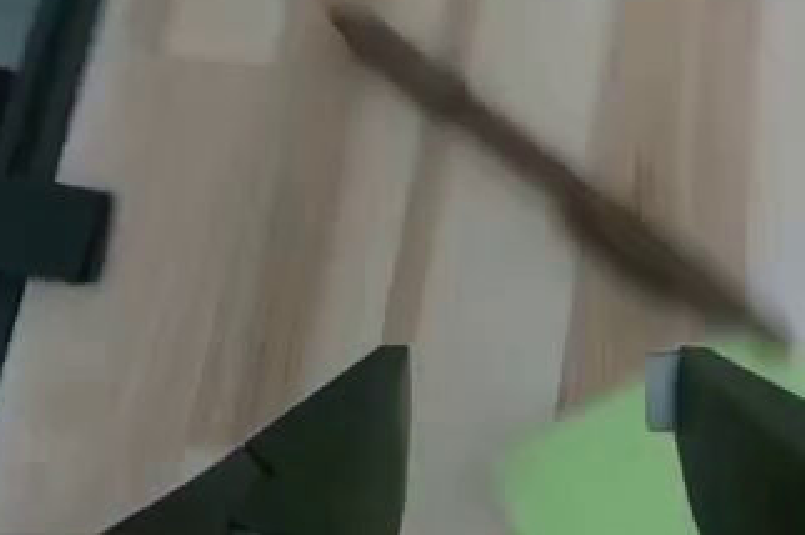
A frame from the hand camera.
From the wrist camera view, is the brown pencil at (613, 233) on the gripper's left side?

No.

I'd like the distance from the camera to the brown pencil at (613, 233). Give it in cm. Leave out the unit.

19.4

